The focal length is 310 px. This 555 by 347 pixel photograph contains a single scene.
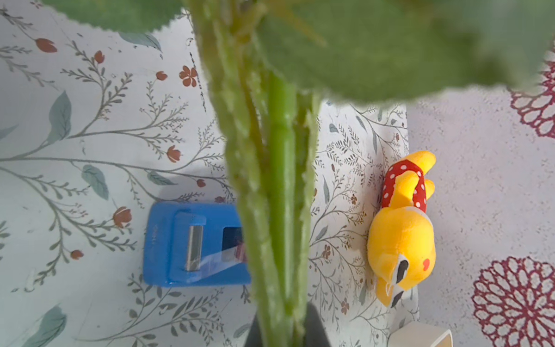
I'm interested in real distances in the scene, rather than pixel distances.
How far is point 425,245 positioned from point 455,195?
0.852ft

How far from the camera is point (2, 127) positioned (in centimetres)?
16.5

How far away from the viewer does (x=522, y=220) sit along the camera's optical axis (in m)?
0.527

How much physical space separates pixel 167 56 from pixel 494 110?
1.928 feet

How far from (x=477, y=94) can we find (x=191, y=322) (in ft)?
2.008

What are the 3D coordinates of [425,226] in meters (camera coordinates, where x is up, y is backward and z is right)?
(-0.064, -0.406, 0.195)

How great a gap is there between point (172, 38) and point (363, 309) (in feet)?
1.215

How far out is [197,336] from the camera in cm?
24.1

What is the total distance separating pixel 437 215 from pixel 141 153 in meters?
0.590

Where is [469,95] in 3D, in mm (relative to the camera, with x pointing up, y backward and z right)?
(146, -582, 378)

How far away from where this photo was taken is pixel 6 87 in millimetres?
167

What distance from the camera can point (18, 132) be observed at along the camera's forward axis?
17.0 cm

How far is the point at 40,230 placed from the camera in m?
0.176

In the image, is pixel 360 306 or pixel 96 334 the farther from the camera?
pixel 360 306

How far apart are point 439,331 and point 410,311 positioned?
0.157 ft

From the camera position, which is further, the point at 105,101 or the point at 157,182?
the point at 157,182

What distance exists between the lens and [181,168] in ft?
0.770

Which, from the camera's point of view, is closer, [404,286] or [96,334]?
[96,334]

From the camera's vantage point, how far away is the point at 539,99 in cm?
50.9

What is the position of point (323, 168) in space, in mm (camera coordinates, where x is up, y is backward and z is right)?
(7, -362, 54)

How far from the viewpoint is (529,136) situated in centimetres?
51.9

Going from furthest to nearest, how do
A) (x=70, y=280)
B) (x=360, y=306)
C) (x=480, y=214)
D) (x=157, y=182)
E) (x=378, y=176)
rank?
1. (x=480, y=214)
2. (x=378, y=176)
3. (x=360, y=306)
4. (x=157, y=182)
5. (x=70, y=280)

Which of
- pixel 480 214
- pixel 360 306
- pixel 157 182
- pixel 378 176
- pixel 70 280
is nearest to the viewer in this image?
pixel 70 280
